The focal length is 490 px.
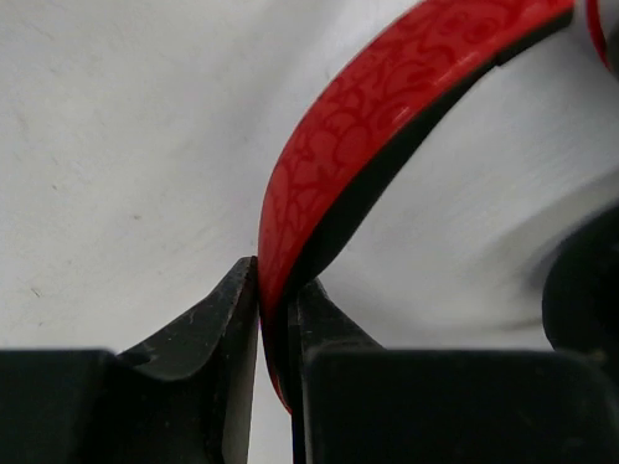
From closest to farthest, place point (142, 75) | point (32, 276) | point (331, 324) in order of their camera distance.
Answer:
point (331, 324)
point (142, 75)
point (32, 276)

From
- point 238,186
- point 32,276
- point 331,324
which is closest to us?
point 331,324

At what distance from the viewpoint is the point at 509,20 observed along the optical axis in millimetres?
87

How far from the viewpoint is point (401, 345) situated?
9.38 inches

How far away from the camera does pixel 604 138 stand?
18.5cm

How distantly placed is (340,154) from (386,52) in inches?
0.88

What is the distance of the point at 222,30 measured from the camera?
0.165 metres

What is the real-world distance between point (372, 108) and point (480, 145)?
0.107 m

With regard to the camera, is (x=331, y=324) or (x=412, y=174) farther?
(x=412, y=174)

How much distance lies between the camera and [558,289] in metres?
0.184

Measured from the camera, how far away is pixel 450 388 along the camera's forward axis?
0.113 feet

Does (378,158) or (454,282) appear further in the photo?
(454,282)

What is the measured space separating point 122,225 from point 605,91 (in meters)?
0.195

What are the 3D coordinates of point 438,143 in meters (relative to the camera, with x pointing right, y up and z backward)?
(0.049, 0.034, -0.186)

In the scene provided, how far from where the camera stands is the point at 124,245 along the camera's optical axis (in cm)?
21.0

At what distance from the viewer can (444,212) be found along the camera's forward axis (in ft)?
0.661

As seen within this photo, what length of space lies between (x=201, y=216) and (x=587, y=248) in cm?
15.0

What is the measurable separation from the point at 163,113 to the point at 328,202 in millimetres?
111

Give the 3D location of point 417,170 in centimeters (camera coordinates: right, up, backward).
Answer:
(4.2, 2.4, -19.2)

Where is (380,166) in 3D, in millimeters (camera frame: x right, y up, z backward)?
(13, 12, -93)

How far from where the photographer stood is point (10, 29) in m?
0.164

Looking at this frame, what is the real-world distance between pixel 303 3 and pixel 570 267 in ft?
0.447

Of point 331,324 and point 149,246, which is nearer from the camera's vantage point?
point 331,324
